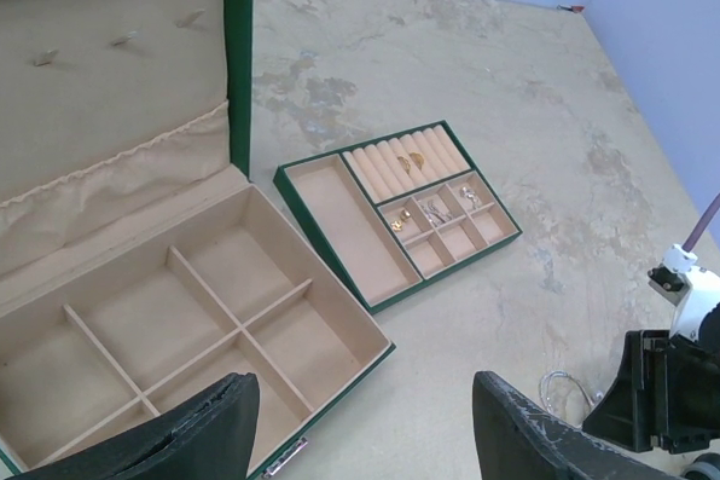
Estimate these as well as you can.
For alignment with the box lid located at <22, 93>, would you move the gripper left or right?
left
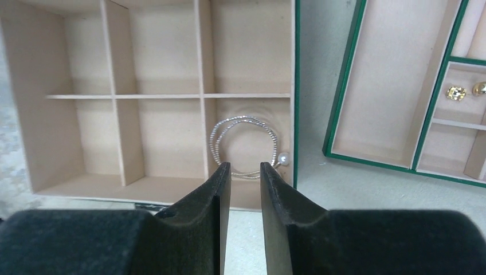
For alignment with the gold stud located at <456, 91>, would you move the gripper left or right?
right
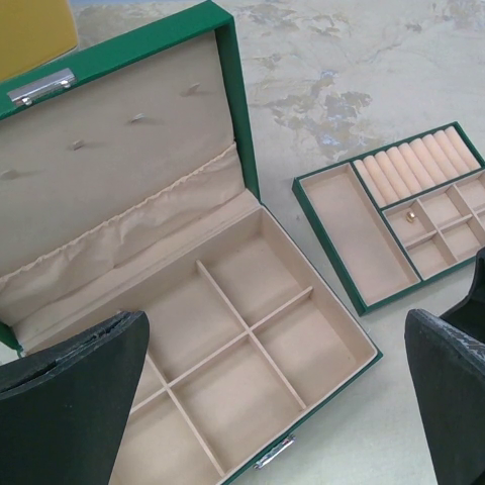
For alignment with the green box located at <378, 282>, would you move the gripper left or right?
right
